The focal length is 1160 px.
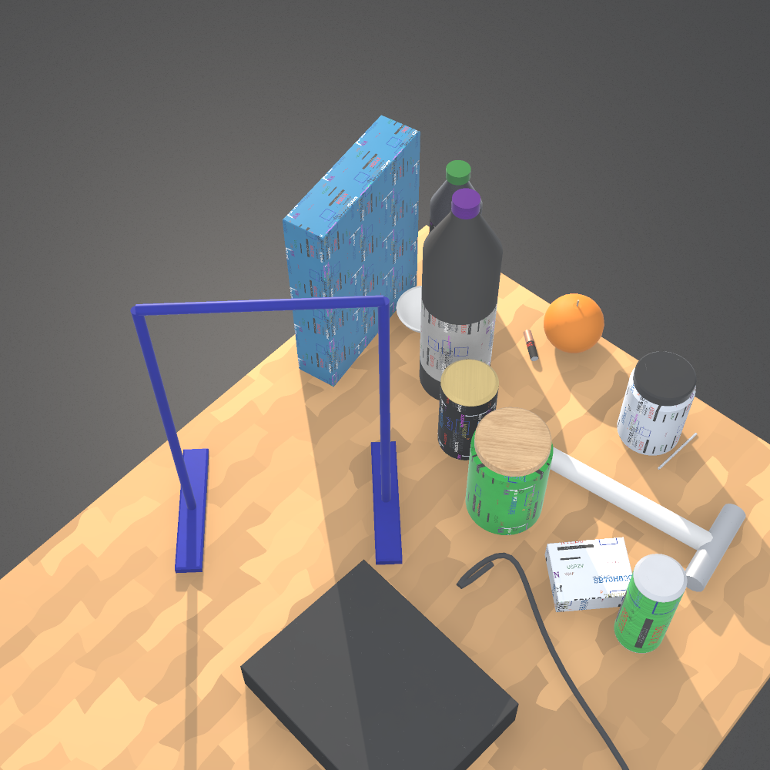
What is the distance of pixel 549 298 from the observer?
2643 mm

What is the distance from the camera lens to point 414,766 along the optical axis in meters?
1.126

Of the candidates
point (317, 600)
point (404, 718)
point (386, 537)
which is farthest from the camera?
point (386, 537)

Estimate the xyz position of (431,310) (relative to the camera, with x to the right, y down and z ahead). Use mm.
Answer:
(53, -84, 1316)

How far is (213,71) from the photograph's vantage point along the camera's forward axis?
3.119 metres

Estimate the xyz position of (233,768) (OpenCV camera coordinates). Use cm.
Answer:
(-15.3, 38.8, 117.5)

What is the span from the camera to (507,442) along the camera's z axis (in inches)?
48.67

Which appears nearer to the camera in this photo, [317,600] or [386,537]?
[317,600]

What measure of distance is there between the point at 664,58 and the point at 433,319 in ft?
6.912

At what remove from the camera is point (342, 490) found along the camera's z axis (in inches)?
53.77

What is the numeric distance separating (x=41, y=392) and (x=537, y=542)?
1.498 m

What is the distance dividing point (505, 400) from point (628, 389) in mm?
168

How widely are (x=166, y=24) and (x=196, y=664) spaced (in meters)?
2.425

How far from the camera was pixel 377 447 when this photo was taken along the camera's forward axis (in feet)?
4.549

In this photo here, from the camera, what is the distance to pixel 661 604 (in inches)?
45.00

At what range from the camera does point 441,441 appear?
54.42 inches
